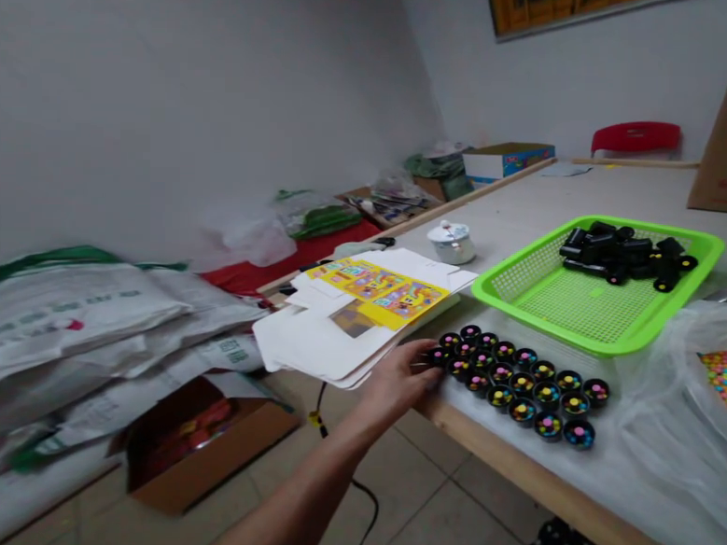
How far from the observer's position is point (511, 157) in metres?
1.46

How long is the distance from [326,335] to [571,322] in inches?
13.92

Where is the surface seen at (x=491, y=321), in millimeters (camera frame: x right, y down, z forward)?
(190, 106, 454)

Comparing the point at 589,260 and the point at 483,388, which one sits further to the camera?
the point at 589,260

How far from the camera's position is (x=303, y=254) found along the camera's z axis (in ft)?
6.06

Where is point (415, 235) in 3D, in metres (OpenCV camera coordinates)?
(0.128, -0.131, 0.839)

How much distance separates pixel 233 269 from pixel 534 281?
60.99 inches

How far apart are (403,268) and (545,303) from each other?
10.61 inches

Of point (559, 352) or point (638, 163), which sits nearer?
point (559, 352)

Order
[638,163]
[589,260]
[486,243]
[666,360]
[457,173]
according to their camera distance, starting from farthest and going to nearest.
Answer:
1. [457,173]
2. [638,163]
3. [486,243]
4. [589,260]
5. [666,360]

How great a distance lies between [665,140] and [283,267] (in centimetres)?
207.6

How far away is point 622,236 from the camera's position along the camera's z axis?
1.274ft

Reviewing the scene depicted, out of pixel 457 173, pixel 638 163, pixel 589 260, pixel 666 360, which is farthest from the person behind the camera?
pixel 457 173

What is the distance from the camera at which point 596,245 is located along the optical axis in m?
0.40

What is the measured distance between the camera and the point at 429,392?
38.5 centimetres

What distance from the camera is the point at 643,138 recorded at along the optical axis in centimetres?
108.3

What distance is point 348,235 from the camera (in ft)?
5.82

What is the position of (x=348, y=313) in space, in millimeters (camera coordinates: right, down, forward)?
(-20, 83, 514)

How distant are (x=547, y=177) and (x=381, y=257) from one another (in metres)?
0.72

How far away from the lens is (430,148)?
2045 millimetres

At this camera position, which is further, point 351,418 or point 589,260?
point 589,260

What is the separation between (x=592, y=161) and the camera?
95.6 cm

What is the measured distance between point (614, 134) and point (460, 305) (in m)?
1.58
